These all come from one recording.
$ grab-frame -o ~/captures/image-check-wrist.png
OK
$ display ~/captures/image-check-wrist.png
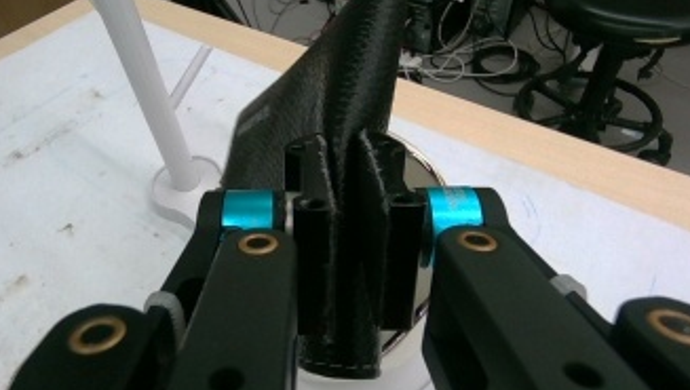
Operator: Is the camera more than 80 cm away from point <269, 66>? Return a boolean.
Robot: false
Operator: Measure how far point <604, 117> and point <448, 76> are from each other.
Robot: 49 cm
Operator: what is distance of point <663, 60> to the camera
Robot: 143 cm
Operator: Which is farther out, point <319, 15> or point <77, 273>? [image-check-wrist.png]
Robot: point <319, 15>
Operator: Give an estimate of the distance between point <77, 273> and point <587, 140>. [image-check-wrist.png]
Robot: 112 cm
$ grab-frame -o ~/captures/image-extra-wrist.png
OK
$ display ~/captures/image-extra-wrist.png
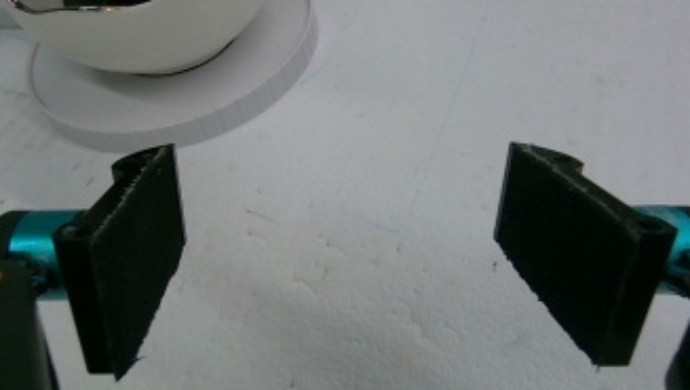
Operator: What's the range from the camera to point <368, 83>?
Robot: 24 cm
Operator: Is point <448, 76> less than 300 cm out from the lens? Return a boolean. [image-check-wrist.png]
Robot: true
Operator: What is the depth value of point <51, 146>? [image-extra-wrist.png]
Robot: 22 cm
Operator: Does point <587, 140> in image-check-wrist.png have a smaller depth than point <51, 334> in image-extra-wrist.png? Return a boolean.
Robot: false
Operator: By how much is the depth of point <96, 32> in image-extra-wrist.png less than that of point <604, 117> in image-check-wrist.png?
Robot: 94 cm
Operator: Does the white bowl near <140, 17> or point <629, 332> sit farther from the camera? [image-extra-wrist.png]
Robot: the white bowl near <140, 17>
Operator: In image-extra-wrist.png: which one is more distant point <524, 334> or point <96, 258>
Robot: point <524, 334>
